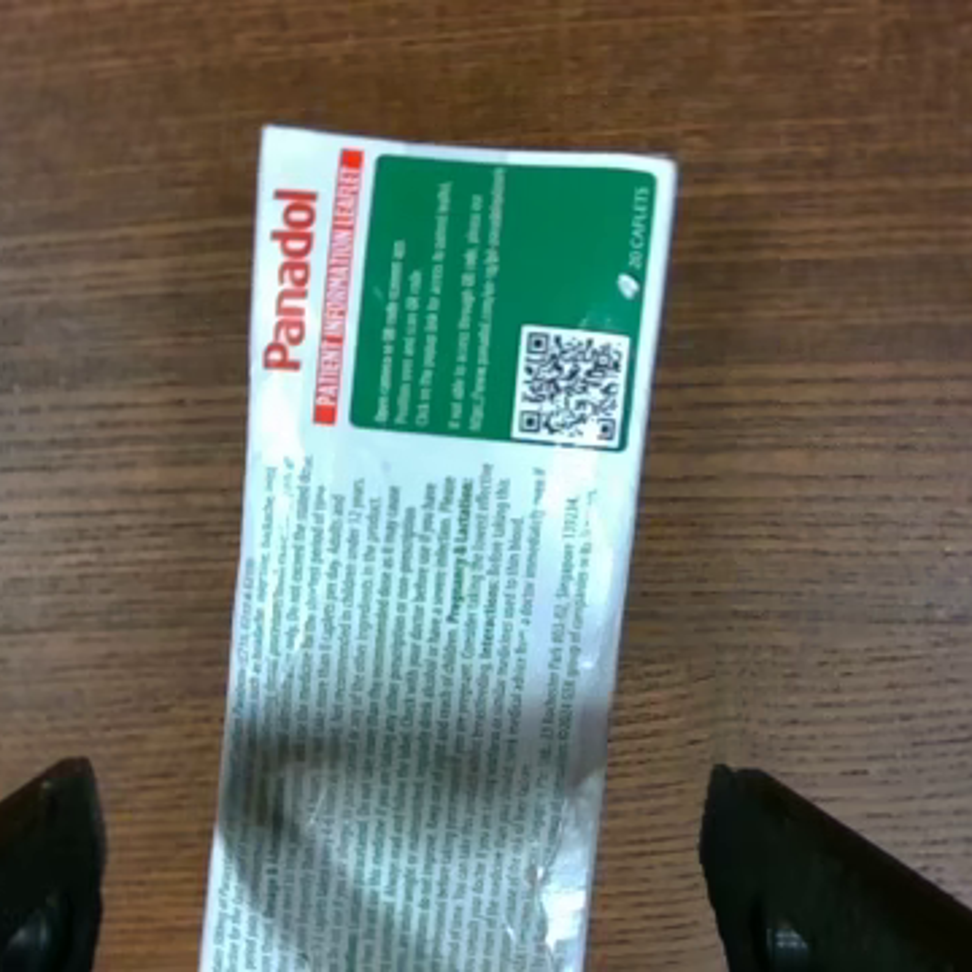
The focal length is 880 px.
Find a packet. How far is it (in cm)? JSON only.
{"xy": [463, 265], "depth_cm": 10.4}
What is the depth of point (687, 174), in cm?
13.5
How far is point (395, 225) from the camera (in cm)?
10.5
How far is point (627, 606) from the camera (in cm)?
13.8
